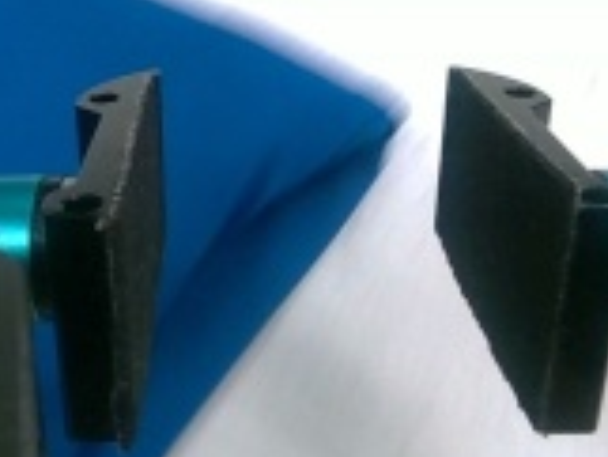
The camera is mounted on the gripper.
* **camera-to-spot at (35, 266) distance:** 3.1 in
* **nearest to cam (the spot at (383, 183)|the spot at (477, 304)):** The spot at (477, 304)
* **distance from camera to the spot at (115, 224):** 3.0 in
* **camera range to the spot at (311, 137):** 6.4 in
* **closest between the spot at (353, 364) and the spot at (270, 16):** The spot at (353, 364)
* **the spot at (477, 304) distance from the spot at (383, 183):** 2.5 in
